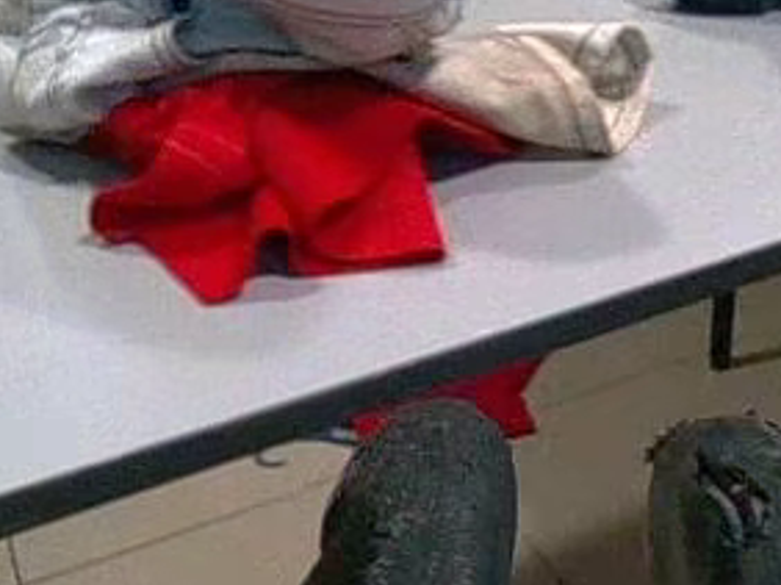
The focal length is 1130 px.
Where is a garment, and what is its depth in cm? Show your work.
Location: (239, 159)
Opposite edges: (93, 214), (495, 134)
Size in the image = sqrt((495 - 93)^2 + (214 - 134)^2) = 410 px
Physical size ≈ 17.1 cm
Distance = focal length * physical size / size in the image = 1130 * 17.1 / 410 = 47.1 cm
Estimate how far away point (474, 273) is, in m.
0.427
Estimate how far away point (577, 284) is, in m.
0.418
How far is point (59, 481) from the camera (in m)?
0.331
